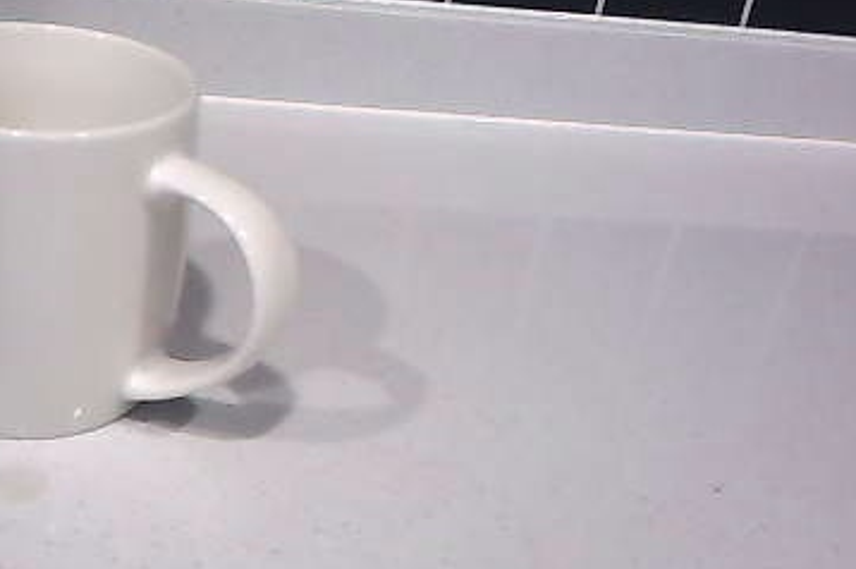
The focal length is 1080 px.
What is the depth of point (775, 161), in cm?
55.4
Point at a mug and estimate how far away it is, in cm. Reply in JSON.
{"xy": [25, 230], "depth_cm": 26.2}
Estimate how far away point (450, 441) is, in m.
0.312
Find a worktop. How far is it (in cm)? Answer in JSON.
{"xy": [579, 505], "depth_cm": 29.3}
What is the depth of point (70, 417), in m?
0.293
